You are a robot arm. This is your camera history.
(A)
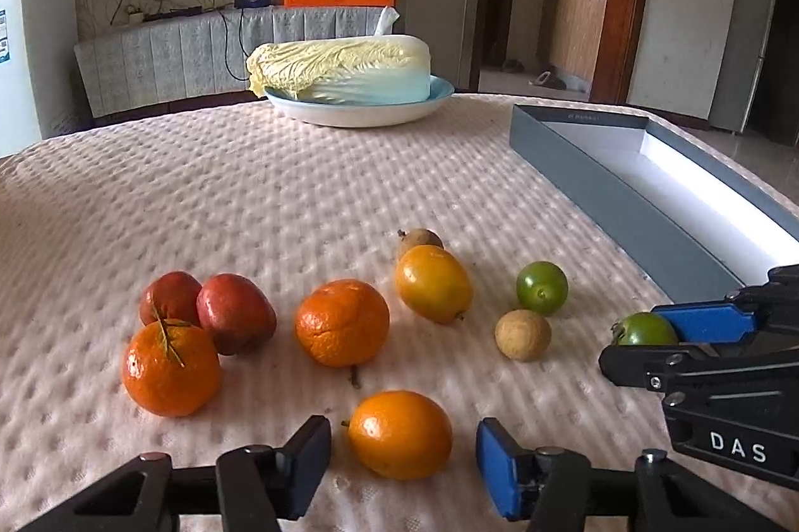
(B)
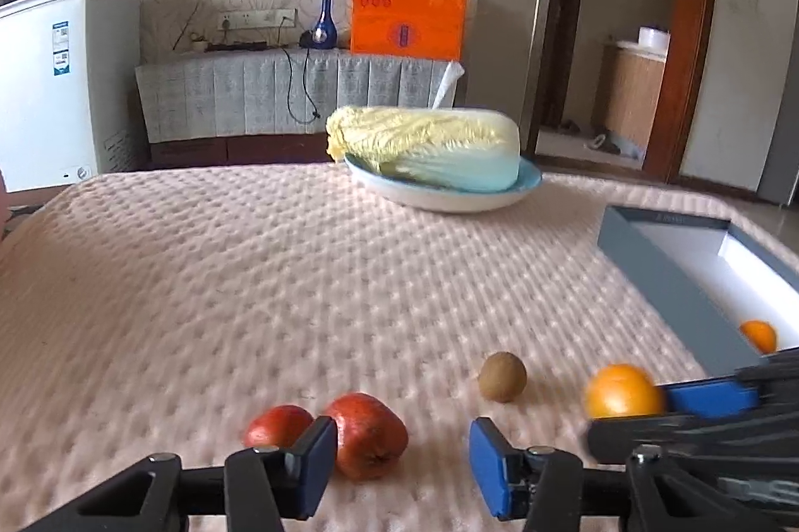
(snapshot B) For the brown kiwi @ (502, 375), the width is 2.5 centimeters.
